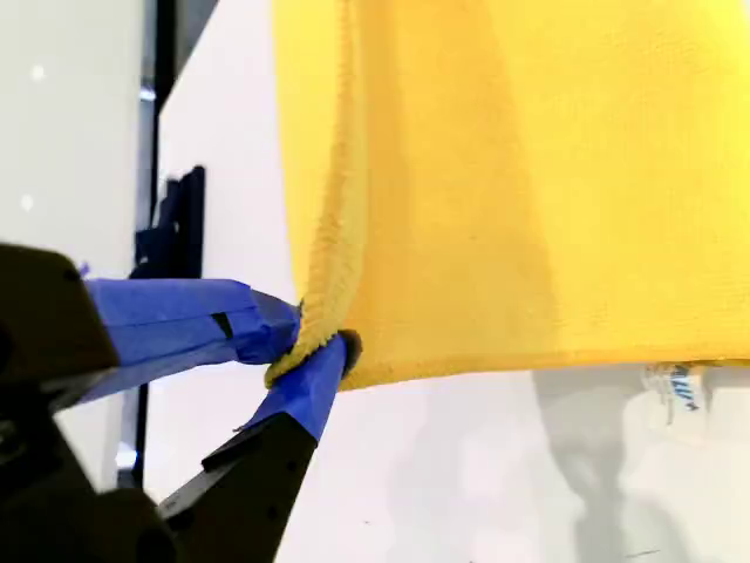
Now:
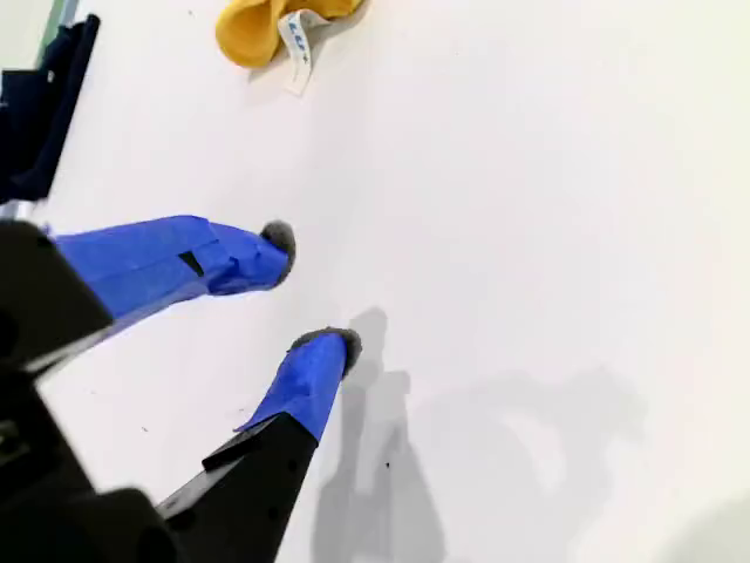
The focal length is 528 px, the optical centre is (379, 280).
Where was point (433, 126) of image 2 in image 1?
out of view
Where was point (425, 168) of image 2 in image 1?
out of view
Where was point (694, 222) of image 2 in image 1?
out of view
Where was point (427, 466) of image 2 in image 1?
out of view
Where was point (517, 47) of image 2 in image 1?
out of view
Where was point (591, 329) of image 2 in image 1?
out of view
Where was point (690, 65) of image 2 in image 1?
out of view
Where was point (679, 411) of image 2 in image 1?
out of view
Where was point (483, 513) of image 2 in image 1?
out of view
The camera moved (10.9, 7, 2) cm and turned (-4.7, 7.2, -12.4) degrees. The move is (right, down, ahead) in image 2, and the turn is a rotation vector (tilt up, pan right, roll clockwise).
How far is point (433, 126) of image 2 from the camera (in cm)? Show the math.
Same point in image 1: out of view, so can't triangulate
Depth by eye ≈ 17.9 cm
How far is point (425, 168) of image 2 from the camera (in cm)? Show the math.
Same point in image 1: out of view, so can't triangulate
Depth by eye ≈ 17.6 cm
